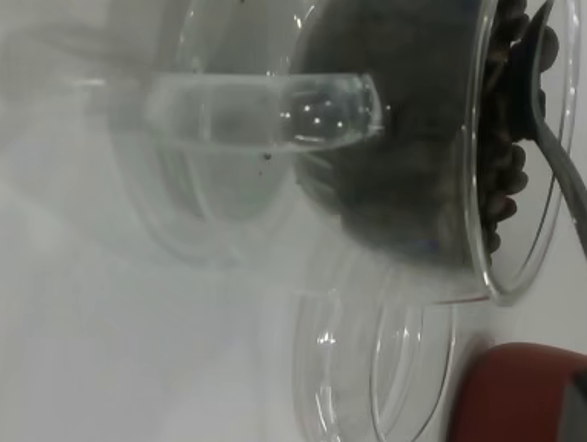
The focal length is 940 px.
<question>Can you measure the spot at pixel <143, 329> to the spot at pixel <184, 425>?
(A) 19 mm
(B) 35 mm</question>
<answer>(B) 35 mm</answer>
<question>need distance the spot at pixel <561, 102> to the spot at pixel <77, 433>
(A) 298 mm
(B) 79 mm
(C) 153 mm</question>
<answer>(C) 153 mm</answer>
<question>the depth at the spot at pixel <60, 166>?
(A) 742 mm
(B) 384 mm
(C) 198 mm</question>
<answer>(C) 198 mm</answer>
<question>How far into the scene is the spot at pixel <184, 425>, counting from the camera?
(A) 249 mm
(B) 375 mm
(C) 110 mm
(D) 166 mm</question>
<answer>(A) 249 mm</answer>
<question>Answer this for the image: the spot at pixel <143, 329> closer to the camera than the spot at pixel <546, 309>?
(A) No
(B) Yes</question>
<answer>(B) Yes</answer>
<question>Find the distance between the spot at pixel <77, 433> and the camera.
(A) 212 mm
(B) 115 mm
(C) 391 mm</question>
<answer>(A) 212 mm</answer>
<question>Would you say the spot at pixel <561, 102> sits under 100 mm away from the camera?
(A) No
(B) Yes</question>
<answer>(A) No</answer>
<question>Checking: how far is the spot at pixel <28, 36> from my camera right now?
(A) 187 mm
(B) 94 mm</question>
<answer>(A) 187 mm</answer>
